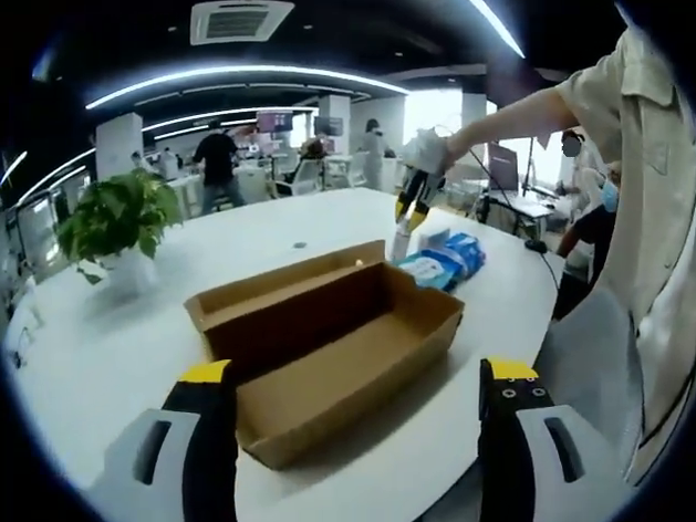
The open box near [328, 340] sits 33.7 cm from the camera.
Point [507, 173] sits 88.5 cm from the camera.
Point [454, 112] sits 407.0 cm from the camera.
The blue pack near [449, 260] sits 49.0 cm from the camera.
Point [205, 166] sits 215.9 cm from the camera.
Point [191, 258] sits 56.4 cm from the camera.
